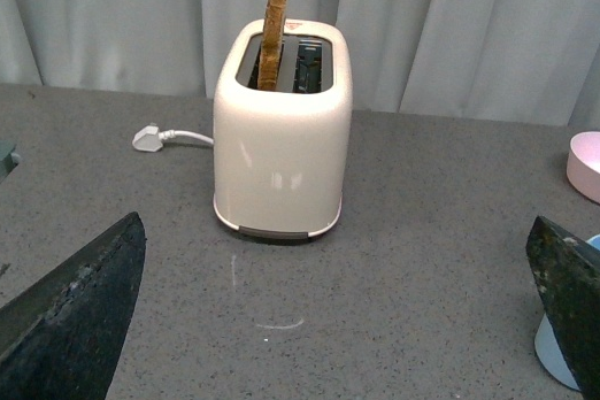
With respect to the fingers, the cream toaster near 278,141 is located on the left.
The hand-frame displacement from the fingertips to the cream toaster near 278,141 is 2.0 cm to the left, 13.1 cm down and 27.3 cm forward.
